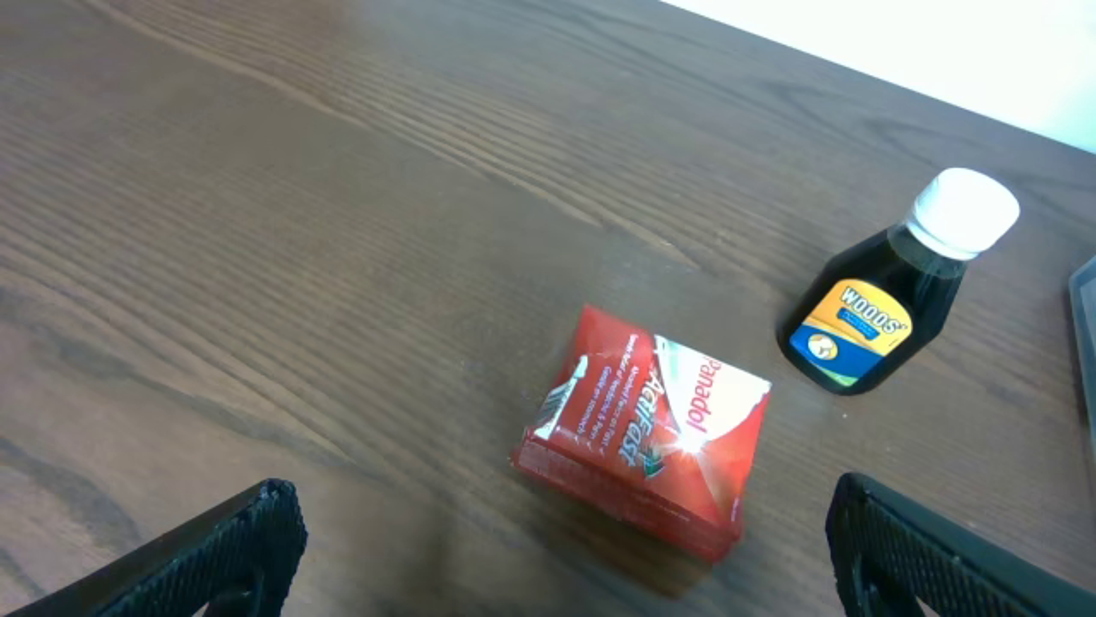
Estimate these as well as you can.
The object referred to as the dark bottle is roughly 0.109 metres long.
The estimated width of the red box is 0.078 metres.
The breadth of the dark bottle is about 0.045 metres.
